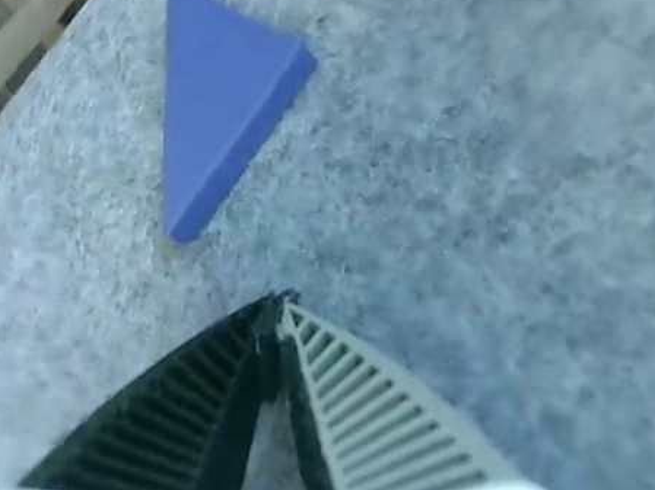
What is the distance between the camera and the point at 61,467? roughly 8.8 centimeters
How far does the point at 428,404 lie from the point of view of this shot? roughly 9.6 centimeters
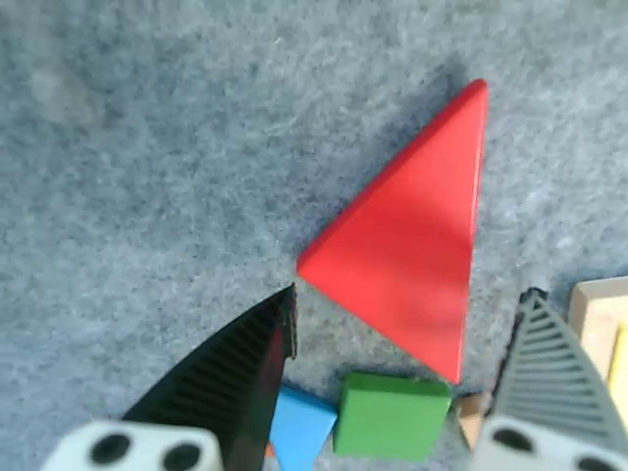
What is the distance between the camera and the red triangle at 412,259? roughly 11.9 centimeters
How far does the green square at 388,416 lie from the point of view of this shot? roughly 14.9 centimeters
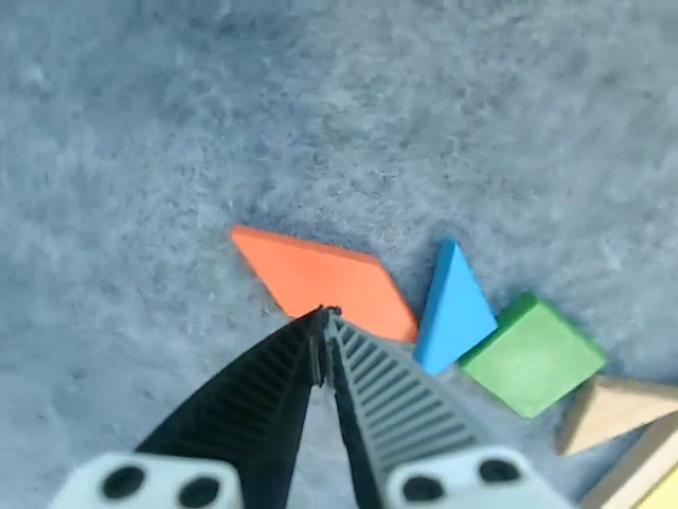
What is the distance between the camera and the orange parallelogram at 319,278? roughly 15.0 centimeters
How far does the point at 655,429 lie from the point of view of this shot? roughly 17.2 centimeters
